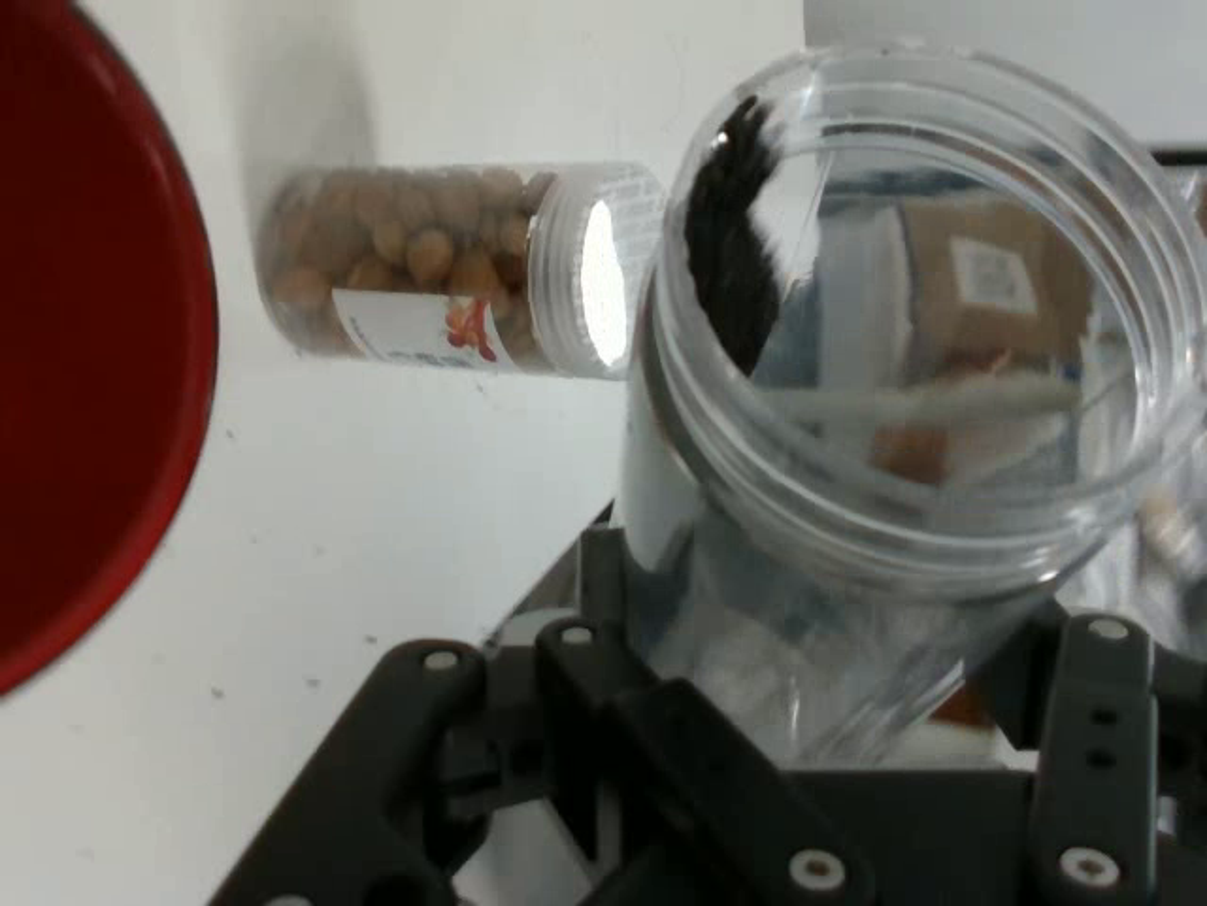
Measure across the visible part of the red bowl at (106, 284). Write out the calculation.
Physical span ≈ 12.4 cm
Edge pixels: (108, 44), (108, 606)
Apparent span = 606 - 44 = 562 px
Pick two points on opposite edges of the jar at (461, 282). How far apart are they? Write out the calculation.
Physical span ≈ 6.0 cm
Edge pixels: (461, 168), (461, 367)
Apparent span = 367 - 168 = 199 px
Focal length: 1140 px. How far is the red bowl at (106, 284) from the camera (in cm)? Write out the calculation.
Distance from the camera = focal length × physical span / apparent span = 1140 × 12.4 / 562 = 25.2 cm
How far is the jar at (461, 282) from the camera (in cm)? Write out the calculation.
Distance from the camera = focal length × physical span / apparent span = 1140 × 6.0 / 199 = 34.4 cm
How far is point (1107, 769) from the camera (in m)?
0.110
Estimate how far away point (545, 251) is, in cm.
31.5
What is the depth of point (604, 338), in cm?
32.9
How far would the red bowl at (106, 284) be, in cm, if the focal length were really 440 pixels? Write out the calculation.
Distance from the camera = focal length × physical span / apparent span = 440 × 12.4 / 562 = 9.7 cm
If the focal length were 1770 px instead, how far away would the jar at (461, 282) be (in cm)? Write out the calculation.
Distance from the camera = focal length × physical span / apparent span = 1770 × 6.0 / 199 = 53.4 cm
